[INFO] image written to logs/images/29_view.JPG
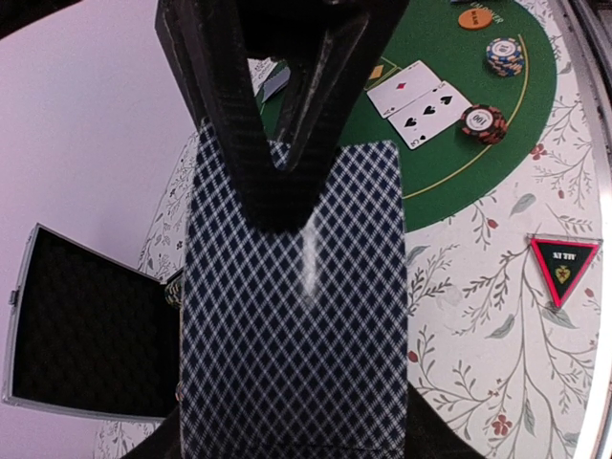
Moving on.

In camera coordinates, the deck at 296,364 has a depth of 6.8 cm.
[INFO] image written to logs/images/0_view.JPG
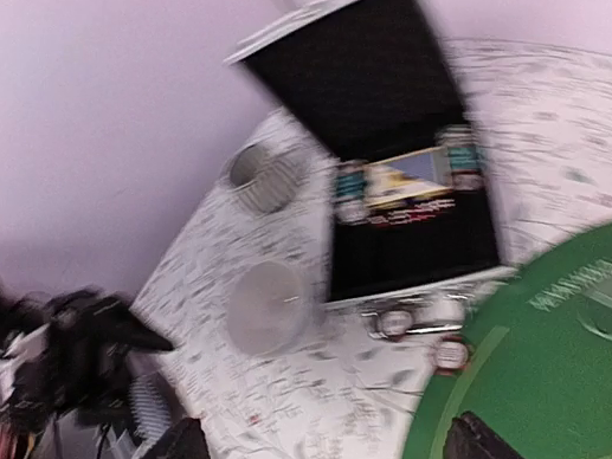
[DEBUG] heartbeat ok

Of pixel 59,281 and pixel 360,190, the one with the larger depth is pixel 59,281.
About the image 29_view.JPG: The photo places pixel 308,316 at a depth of 7.1 cm.
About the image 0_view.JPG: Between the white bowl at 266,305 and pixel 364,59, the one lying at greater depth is the white bowl at 266,305.
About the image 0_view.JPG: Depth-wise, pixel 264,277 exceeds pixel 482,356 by 13.8 cm.
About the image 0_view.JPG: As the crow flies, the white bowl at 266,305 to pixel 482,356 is 25.4 cm.
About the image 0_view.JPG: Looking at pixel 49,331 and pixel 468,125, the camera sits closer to pixel 49,331.
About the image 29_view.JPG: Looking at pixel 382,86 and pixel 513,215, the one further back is pixel 382,86.
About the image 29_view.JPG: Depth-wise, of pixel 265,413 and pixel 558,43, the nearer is pixel 265,413.
